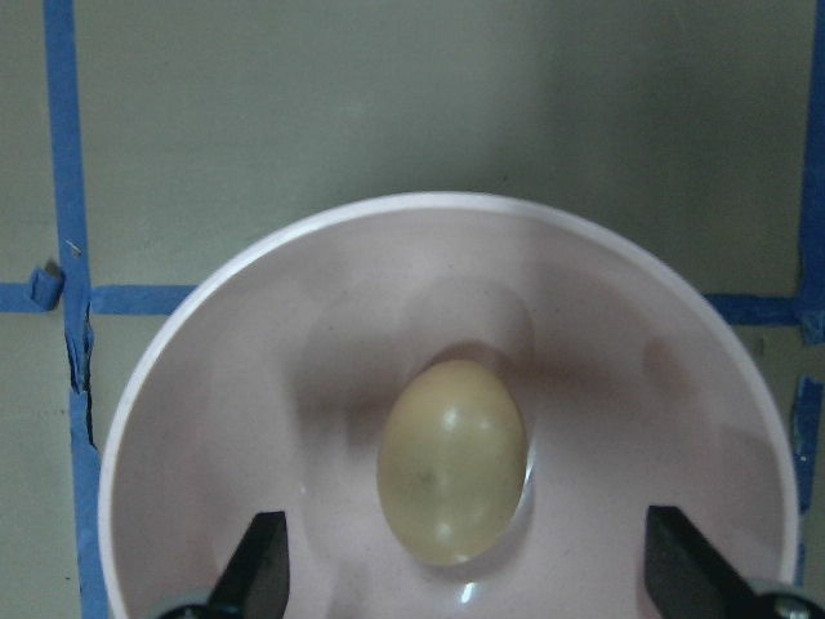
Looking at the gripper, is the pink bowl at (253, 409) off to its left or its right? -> Left.
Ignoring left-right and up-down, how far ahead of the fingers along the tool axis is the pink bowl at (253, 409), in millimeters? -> Roughly 15 mm.
